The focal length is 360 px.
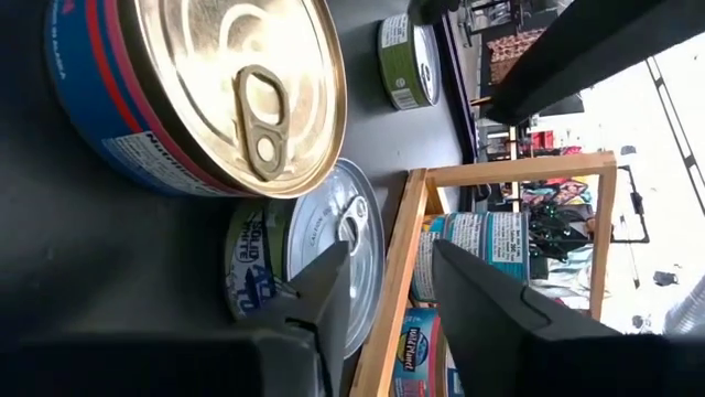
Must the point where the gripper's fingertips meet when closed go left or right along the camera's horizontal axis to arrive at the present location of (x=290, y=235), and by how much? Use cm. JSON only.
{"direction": "left", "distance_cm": 3.1}

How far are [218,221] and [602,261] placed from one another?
0.36 m

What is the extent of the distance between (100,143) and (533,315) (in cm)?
10.3

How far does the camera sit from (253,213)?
0.432 feet

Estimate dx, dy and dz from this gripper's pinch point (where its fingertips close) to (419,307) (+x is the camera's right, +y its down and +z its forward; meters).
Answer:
(0.051, 0.078, 0.207)

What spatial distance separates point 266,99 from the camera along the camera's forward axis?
0.325ft

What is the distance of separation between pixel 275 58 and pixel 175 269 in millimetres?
75

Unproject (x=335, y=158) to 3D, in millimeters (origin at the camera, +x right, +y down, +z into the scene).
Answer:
(-5, -14, 126)

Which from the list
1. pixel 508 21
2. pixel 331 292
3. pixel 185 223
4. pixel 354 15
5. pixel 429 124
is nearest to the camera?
pixel 331 292

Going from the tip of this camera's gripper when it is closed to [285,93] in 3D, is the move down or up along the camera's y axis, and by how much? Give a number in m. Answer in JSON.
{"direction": "up", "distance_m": 0.050}

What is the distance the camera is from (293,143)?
0.356ft

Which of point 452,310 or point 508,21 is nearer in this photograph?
point 452,310

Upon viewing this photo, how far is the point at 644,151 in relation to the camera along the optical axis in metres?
3.18

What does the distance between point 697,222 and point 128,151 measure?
13.401 feet

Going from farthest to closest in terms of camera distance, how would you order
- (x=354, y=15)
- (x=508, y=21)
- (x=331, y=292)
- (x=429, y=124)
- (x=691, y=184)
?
(x=508, y=21) → (x=691, y=184) → (x=429, y=124) → (x=354, y=15) → (x=331, y=292)

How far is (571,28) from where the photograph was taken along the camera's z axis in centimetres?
8.7

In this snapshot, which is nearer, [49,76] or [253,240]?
[49,76]

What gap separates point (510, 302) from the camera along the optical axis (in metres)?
0.07

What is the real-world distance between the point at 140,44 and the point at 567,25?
98mm

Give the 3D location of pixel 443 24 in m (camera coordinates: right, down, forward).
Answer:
(0.126, -0.233, 0.482)

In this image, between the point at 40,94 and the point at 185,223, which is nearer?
the point at 40,94

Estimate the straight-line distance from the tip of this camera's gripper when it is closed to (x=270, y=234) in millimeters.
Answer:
42

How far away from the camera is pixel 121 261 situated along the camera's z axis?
104 millimetres

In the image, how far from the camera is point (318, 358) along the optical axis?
0.07 m

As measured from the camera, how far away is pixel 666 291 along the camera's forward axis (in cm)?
298.4

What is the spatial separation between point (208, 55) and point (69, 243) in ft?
0.20

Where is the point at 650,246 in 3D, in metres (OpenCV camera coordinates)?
(2.595, 0.422, 3.061)
